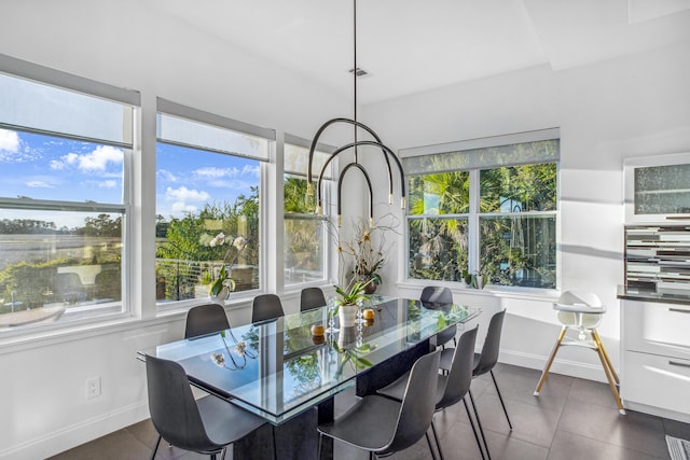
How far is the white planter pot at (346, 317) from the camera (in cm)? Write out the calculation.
Endpoints: (348, 305), (348, 327)
Physical span ≈ 15.8 cm
Apparent span = 327 − 305 = 22 px
Focal length ≈ 380 px
Depth = focal length × physical span / apparent span = 380 × 15.8 / 22 = 272.9 cm
